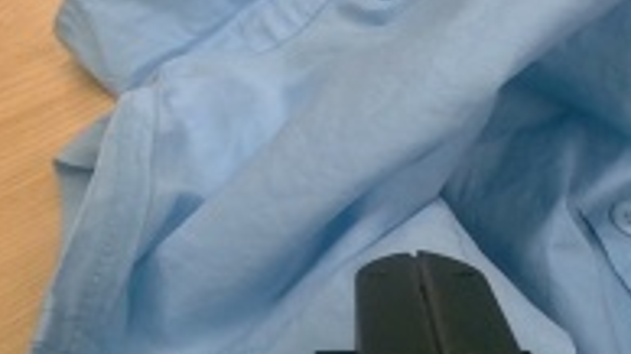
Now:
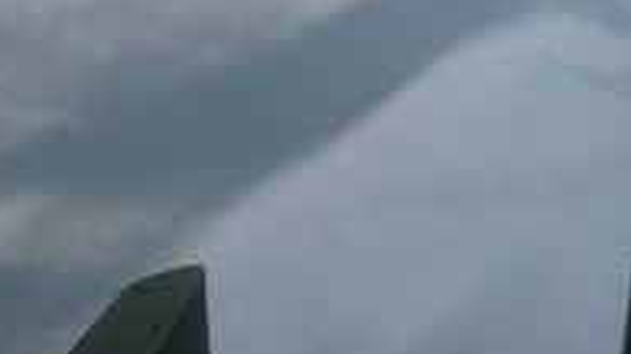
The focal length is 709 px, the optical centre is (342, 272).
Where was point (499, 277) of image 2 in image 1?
out of view
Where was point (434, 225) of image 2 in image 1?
out of view
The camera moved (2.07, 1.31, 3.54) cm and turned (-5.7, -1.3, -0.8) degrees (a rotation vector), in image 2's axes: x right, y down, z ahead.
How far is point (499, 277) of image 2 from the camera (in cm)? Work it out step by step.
In image 1: out of view, so can't triangulate
Depth by eye: about 14.2 cm
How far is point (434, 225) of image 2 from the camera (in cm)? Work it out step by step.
In image 1: out of view, so can't triangulate
Depth by eye: about 14.8 cm
